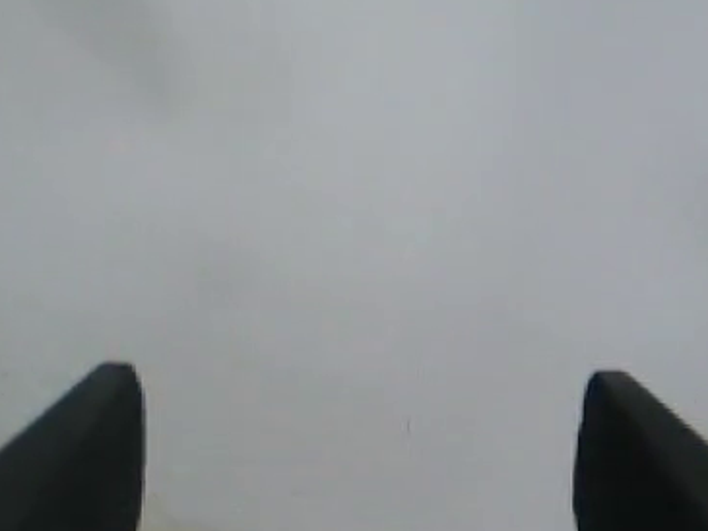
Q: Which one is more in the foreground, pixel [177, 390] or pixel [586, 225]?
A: Pixel [586, 225].
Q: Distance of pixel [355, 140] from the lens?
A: 0.432 m.
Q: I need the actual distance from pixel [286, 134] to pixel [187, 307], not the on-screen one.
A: 0.117 m.
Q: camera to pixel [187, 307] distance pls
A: 0.503 m.
